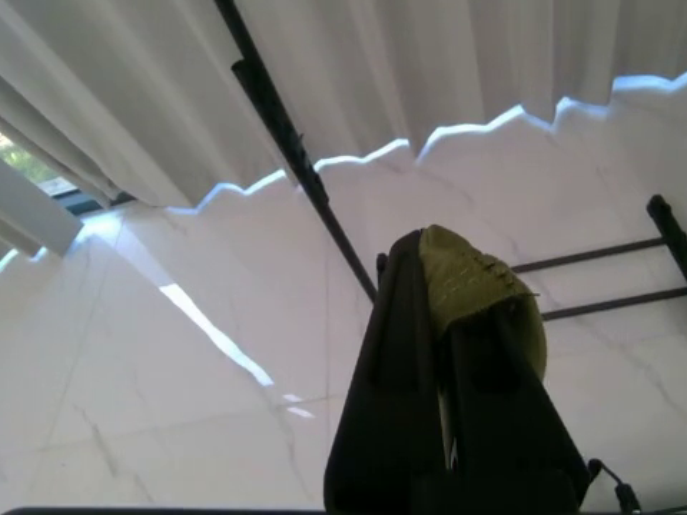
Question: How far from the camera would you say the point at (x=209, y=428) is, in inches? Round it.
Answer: 47 inches

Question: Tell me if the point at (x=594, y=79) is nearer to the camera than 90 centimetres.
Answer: nope

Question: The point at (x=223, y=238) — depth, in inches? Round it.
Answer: 62 inches

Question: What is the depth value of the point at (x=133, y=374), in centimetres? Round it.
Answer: 136 centimetres

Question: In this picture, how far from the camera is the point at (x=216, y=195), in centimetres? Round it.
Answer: 171 centimetres

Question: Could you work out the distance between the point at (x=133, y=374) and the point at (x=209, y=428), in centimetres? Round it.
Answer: 33 centimetres

